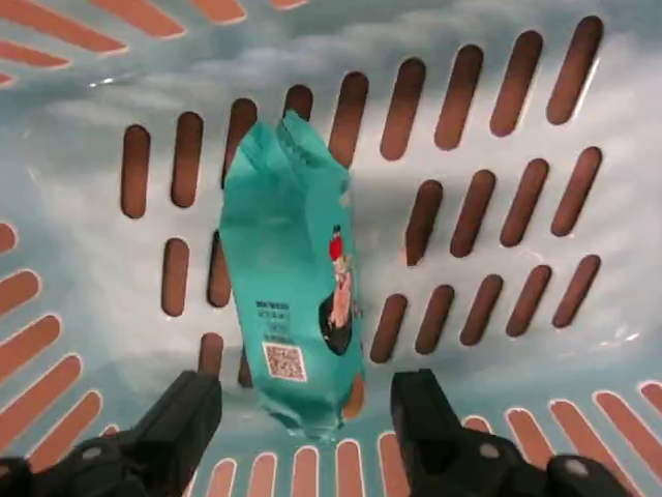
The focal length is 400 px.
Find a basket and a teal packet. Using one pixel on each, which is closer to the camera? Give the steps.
Basket: at (492, 124), depth ≈ 15.3 cm
Teal packet: at (286, 216), depth ≈ 12.4 cm
Comparison: 12.4 < 15.3
Answer: teal packet
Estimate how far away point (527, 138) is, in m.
0.155
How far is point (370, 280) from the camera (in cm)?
17.6
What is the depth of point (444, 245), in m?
0.170
